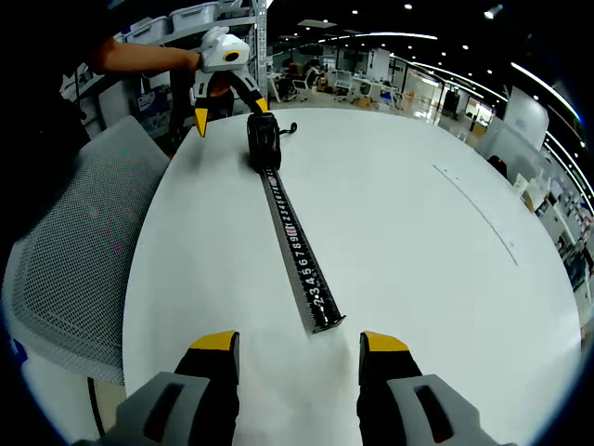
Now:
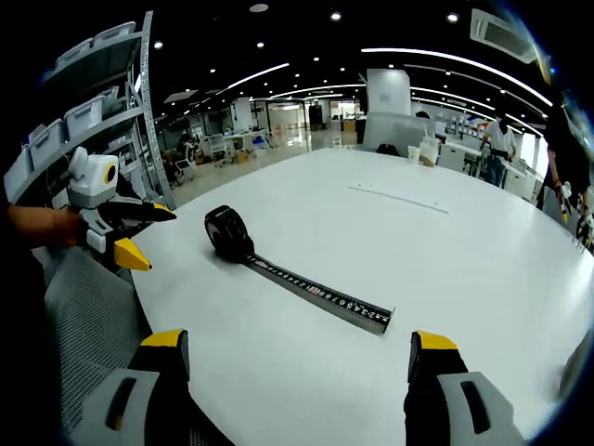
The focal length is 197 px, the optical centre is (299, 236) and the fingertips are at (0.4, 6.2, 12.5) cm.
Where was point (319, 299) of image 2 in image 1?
[286, 244]
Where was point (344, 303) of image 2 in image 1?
[304, 265]
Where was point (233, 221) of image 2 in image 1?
[267, 129]
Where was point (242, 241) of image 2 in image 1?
[270, 151]
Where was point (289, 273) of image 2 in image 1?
[286, 202]
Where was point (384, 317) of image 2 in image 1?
[328, 318]
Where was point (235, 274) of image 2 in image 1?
[245, 179]
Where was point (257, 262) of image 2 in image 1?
[270, 178]
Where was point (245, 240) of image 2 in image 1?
[273, 152]
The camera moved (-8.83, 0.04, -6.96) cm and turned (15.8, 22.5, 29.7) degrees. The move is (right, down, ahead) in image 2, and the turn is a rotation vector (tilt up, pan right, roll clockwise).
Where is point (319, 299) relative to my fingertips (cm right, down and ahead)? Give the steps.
Same point in image 1: (286, 244)
Lens distortion: small
Corrected for the turn = (286, 244) rotated by (-15.8, -22.5, -29.7) degrees = (224, 331)
Disparity in x = 224 - 319 = -95 px
Pixels from centre = 224 - 299 = -75 px
Depth = (focal length * move right - pixels from centre * move ahead) / disparity = (197 * (-8.83) - (-75) * (-6.96)) / (-95) = (-1739.51 - 522) / (-95) = -2261.51 / (-95) = 23.8 cm
Right of the camera: about 2.5 cm
Down from the camera: about 7.9 cm
Offset = (right, down, depth) - fingertips = (2.5, 7.9, 23.8) - (0.4, 6.2, 12.5) = (2.1, 1.7, 11.3) cm
Between the fingers? no
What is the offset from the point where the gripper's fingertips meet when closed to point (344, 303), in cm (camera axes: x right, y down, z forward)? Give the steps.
Same point in image 1: (304, 265)
Lens distortion: small
Corrected for the turn = (304, 265) rotated by (-15.8, -22.5, -29.7) degrees = (255, 340)
Disparity in x = 255 - 344 = -89 px
Pixels from centre = 255 - 299 = -44 px
Depth = (focal length * move right - pixels from centre * move ahead) / disparity = (197 * (-8.83) - (-44) * (-6.96)) / (-89) = (-1739.51 - 306.24) / (-89) = -2045.75 / (-89) = 23.0 cm
Right of the camera: about 5.6 cm
Down from the camera: about 8.3 cm
Offset = (right, down, depth) - fingertips = (5.6, 8.3, 23.0) - (0.4, 6.2, 12.5) = (5.2, 2.1, 10.5) cm
Between the fingers? no
